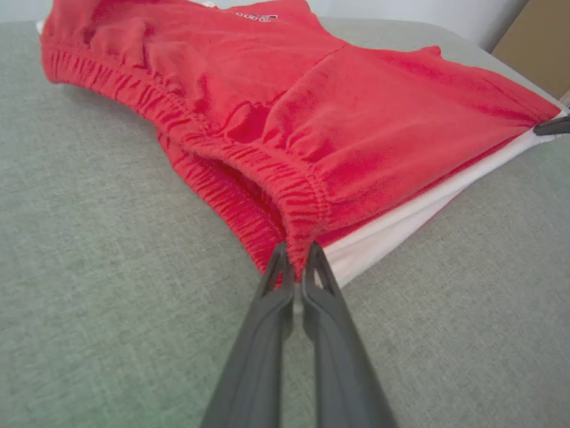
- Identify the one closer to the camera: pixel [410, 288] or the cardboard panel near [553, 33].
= pixel [410, 288]
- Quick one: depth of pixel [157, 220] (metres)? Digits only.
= 0.14
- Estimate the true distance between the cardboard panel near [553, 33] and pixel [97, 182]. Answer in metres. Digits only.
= 1.07
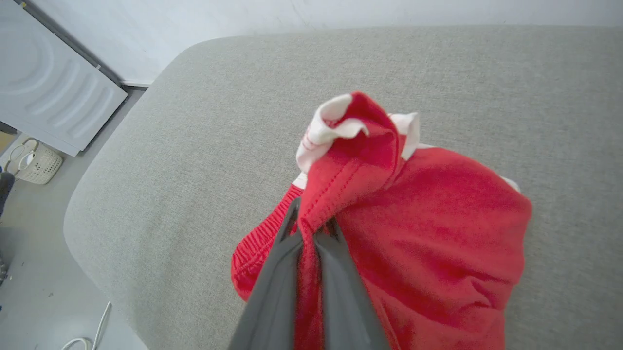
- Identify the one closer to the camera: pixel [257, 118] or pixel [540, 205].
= pixel [540, 205]
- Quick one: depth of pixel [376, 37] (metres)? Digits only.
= 0.32
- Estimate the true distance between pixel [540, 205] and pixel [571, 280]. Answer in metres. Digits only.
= 0.05
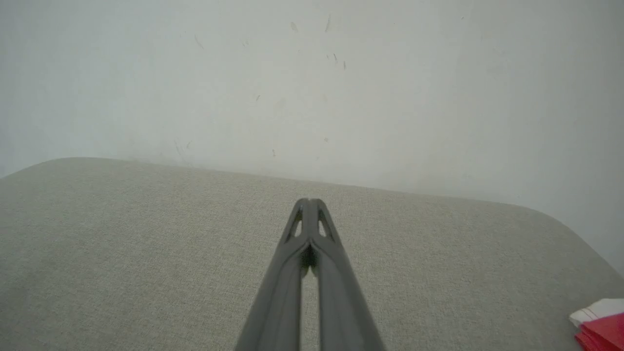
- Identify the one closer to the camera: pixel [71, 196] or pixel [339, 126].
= pixel [71, 196]
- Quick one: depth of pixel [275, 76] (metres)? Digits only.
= 0.48
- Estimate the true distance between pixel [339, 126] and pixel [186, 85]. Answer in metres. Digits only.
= 0.35
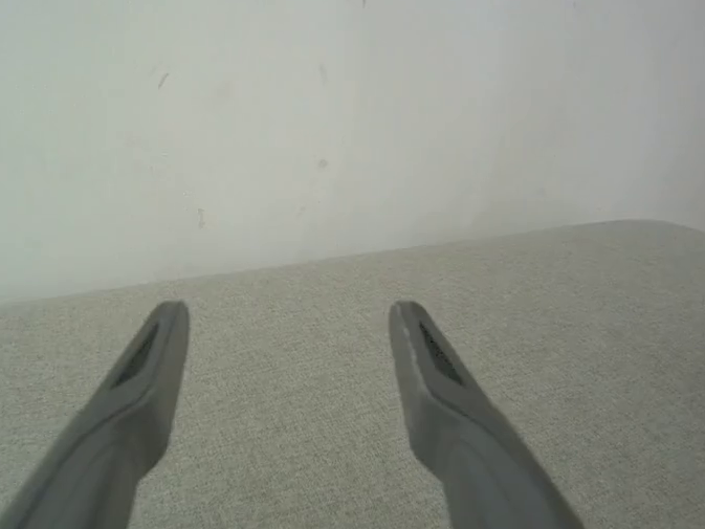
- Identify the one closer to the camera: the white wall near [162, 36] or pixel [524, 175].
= white wall near [162, 36]
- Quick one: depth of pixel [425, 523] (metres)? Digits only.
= 0.20
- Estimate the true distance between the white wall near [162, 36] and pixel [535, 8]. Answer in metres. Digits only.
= 0.37
